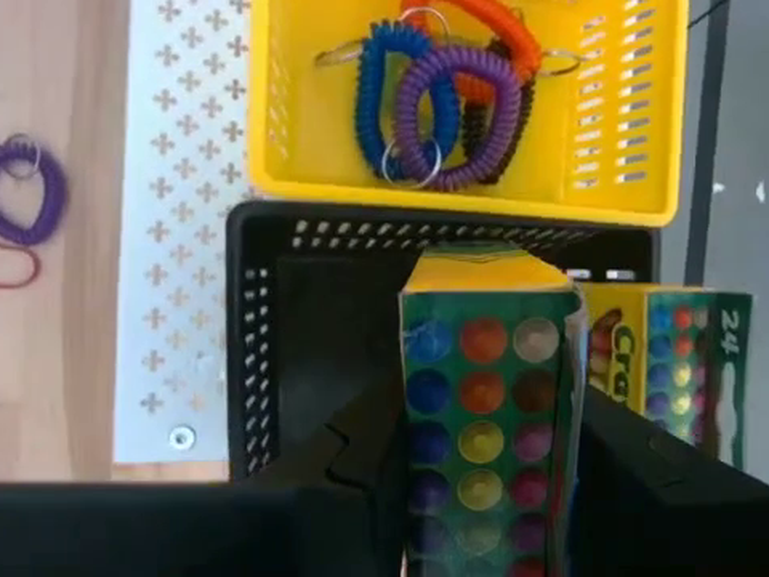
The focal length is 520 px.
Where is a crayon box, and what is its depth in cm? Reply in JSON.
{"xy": [486, 419], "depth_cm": 8.0}
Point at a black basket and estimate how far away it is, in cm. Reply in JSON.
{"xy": [311, 305], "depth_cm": 20.9}
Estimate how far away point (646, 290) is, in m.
0.14
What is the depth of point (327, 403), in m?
0.21
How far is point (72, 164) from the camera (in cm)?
29.5
